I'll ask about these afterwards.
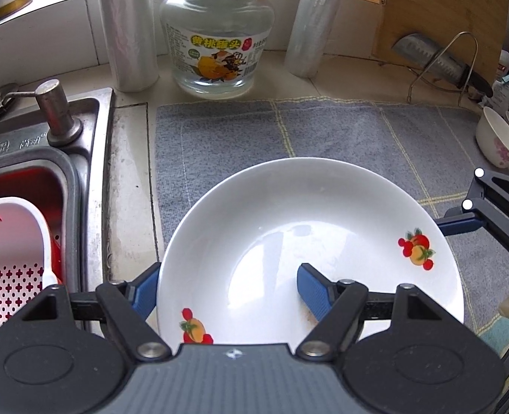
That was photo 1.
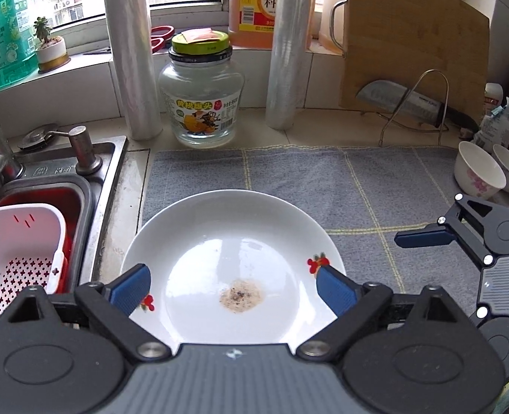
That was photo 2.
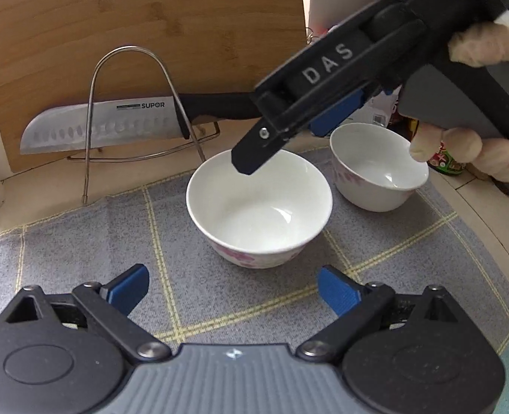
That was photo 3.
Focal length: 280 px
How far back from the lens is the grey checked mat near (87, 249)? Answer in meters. 0.224 m
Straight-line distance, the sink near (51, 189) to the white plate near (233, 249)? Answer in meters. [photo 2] 0.285 m
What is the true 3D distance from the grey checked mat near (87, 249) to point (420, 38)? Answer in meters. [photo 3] 0.287 m
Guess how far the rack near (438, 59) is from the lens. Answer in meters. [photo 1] 0.308 m
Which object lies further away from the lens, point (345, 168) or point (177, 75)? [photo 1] point (177, 75)
